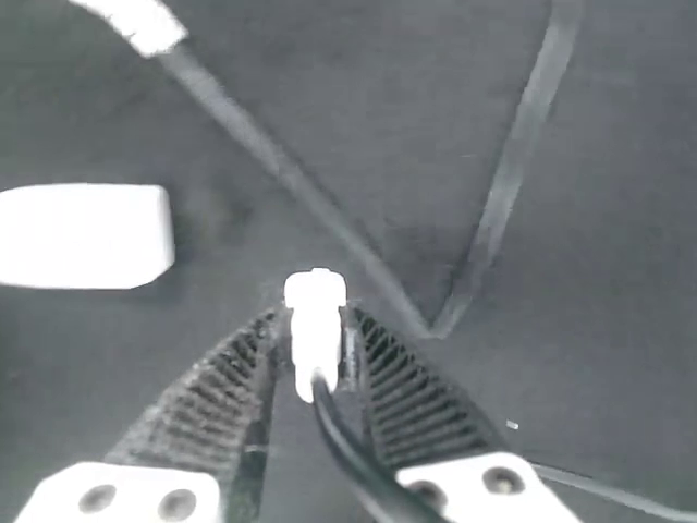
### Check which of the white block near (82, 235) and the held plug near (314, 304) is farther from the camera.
The white block is farther.

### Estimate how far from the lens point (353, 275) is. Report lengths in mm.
Somewhere near 175 mm.

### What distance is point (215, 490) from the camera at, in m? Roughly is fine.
Roughly 0.07 m.

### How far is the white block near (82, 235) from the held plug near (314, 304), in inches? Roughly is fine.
That's roughly 3 in.

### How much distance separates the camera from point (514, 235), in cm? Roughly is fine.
Estimated at 17 cm.

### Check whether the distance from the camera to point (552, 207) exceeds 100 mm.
yes

